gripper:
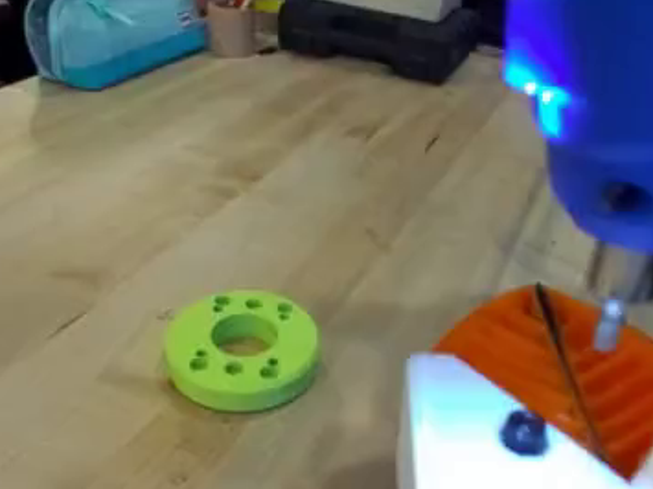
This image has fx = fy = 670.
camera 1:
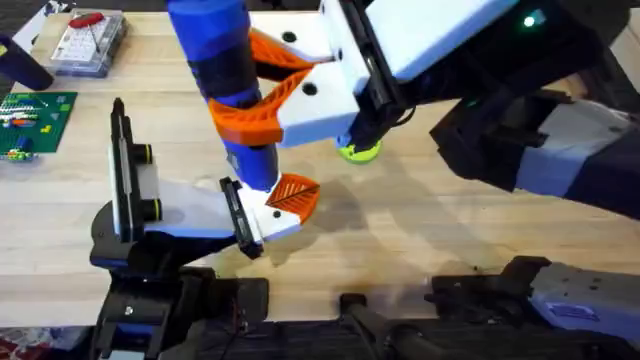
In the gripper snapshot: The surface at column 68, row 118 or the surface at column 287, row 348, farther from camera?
The surface at column 68, row 118

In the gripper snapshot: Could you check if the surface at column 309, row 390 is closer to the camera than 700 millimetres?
Yes

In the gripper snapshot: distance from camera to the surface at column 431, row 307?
~453 millimetres

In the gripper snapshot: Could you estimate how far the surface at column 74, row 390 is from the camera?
~372 millimetres

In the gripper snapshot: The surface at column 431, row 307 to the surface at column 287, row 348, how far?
~119 millimetres

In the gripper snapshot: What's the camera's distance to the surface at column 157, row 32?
~783 millimetres

